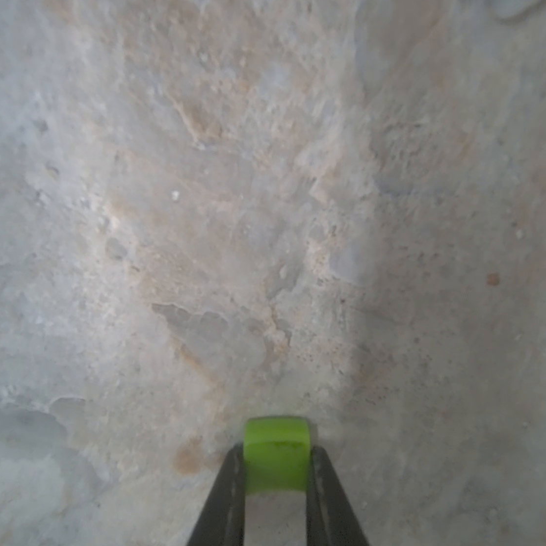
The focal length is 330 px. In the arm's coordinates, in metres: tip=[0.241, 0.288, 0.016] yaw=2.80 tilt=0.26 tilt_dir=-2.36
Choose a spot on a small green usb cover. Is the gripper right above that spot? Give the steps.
Small green usb cover: at (277, 436)
Where the gripper would land: (276, 463)
Error right in the picture ~ 0.000 m
Error up in the picture ~ 0.012 m
Picture right, in the arm's axes = (cos(yaw), sin(yaw)) = (cos(2.80), sin(2.80)) = (-0.942, 0.335)
Picture up, in the arm's axes = (-sin(yaw), cos(yaw)) = (-0.335, -0.942)
Move = error right * picture right + error up * picture up = 0.000 * (-0.942, 0.335) + 0.012 * (-0.335, -0.942) = (-0.004, -0.011) m
Goal = tip + move = (0.241, 0.288) + (-0.004, -0.011) = (0.237, 0.277) m
Length of the move = sqrt((-0.004)**2 + (-0.011)**2) = 0.012 m
Lined up (within 0.02 m)? 0.012 < 0.02, so yes
